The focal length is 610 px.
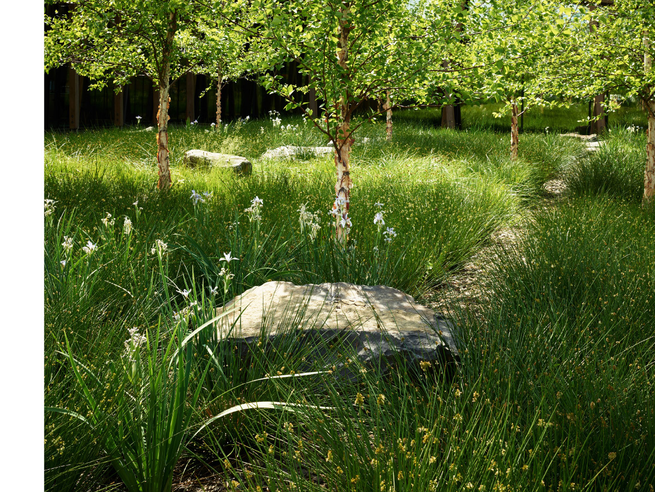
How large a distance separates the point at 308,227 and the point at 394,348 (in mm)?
1896

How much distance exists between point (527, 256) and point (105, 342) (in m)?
2.73

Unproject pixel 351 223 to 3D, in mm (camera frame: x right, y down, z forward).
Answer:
(158, -148, 4045)

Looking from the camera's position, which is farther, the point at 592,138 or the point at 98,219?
the point at 592,138

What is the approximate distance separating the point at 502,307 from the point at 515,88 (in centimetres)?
408

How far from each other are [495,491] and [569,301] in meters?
1.94

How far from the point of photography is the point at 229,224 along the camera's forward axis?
466 cm

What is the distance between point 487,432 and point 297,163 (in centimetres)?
838

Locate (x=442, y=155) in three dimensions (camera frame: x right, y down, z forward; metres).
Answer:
(2.03, -1.60, 10.60)

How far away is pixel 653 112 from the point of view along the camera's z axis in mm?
6005

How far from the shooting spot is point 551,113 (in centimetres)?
1661

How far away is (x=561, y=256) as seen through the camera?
3.81m

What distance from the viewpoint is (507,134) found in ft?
48.0

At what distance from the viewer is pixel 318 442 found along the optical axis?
1.98m

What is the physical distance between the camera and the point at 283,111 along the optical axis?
63.1ft

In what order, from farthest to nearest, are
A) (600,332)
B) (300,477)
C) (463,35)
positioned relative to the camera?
(463,35), (600,332), (300,477)

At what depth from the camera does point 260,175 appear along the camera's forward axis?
735 centimetres

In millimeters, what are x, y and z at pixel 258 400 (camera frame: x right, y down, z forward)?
(-283, 642, 2572)

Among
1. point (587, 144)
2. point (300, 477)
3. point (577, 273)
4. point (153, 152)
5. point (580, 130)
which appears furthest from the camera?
point (580, 130)

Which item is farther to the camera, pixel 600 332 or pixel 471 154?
pixel 471 154

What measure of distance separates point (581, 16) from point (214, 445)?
4.35 m

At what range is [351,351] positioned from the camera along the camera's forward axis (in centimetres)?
254

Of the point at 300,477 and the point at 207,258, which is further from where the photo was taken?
the point at 207,258
